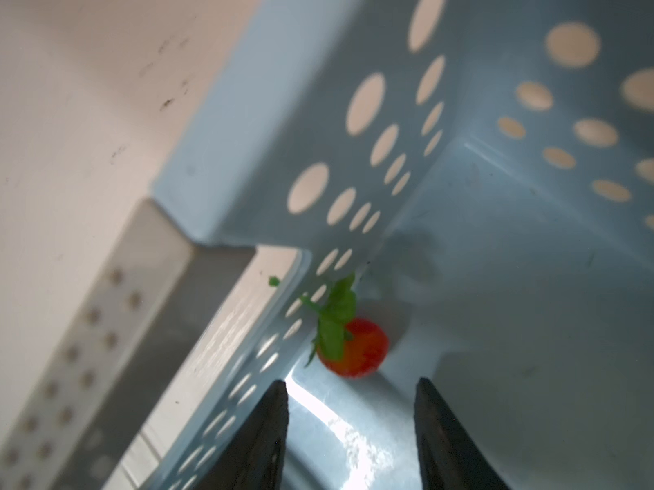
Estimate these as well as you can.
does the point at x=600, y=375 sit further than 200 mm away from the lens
No.
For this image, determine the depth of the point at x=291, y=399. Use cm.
Roughly 11.9 cm.
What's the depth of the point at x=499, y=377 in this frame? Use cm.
Roughly 9.4 cm.
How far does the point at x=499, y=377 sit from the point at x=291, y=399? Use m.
Roughly 0.082 m.
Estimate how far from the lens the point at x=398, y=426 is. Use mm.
Roughly 105 mm.
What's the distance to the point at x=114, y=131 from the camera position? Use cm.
Roughly 15.7 cm.
